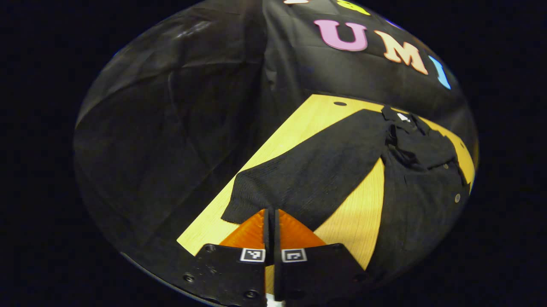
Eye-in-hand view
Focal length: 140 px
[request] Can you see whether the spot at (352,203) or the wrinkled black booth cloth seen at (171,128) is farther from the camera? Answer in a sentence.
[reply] The wrinkled black booth cloth seen at (171,128) is the more distant one.
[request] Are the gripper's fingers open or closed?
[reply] The gripper's fingers are closed or very nearly closed.
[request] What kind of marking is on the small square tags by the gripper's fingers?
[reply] Black-and-white square marker patterns
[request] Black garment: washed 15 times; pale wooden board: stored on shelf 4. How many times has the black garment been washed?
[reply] 15 times
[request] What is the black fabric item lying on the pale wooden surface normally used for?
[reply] Wearing as clothing
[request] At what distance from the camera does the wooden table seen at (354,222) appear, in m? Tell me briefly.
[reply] Depth: 0.112 m.
